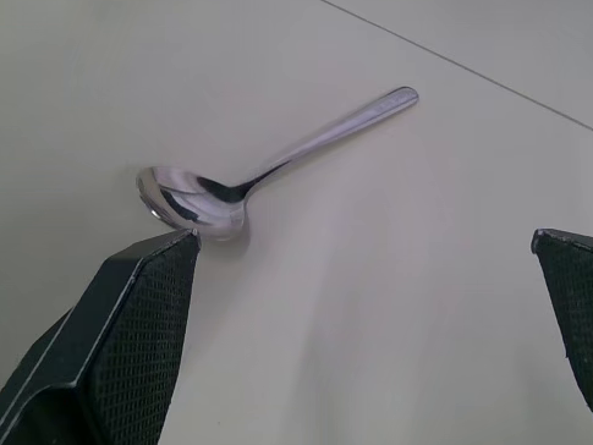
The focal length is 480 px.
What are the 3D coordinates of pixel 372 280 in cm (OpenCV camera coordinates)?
(3.2, 2.4, 20.3)

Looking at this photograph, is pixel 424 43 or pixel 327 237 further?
pixel 424 43

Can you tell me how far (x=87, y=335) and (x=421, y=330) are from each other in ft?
0.505

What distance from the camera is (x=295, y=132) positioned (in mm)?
242

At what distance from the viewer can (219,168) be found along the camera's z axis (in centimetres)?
21.9

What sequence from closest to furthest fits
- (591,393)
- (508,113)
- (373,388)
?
(591,393) → (373,388) → (508,113)

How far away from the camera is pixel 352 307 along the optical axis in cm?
19.5

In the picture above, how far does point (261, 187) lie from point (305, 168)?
0.085ft

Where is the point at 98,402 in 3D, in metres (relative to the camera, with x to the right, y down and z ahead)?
(-0.025, 0.022, 0.060)

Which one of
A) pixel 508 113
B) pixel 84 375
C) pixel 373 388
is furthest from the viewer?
pixel 508 113

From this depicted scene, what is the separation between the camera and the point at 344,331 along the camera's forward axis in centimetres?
18.8

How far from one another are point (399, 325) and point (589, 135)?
212mm

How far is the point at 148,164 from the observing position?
0.211m

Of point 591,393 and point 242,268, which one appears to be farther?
point 242,268

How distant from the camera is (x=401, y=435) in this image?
0.168 meters

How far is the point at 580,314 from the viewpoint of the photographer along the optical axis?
0.282 ft

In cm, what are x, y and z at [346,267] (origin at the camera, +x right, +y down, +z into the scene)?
(2.1, 1.9, 20.5)

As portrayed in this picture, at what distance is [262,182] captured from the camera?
0.720 ft

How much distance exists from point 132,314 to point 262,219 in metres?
0.141

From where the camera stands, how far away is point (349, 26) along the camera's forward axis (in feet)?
1.023

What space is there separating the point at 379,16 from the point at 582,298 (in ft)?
0.942

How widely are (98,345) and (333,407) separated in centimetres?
12.6

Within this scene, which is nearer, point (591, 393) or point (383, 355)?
point (591, 393)
